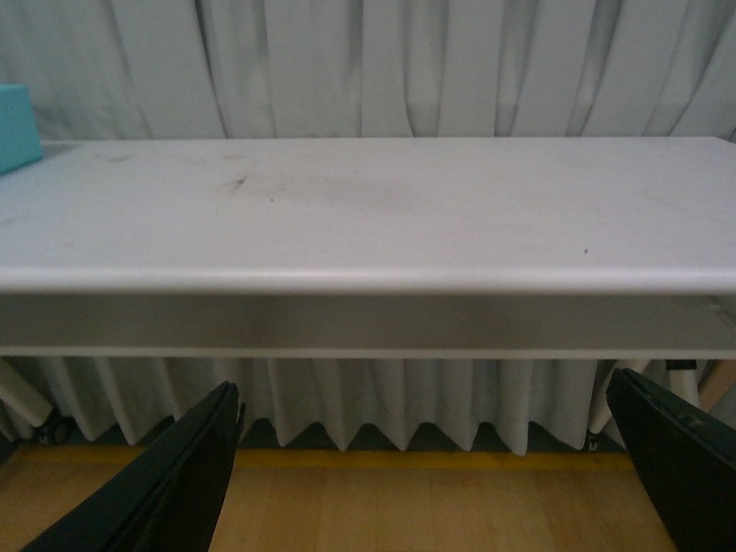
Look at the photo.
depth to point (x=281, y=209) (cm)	49.1
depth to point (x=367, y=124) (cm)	68.1
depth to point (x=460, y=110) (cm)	68.6
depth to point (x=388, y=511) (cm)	86.7
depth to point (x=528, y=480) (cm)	89.9
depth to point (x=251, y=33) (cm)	61.8
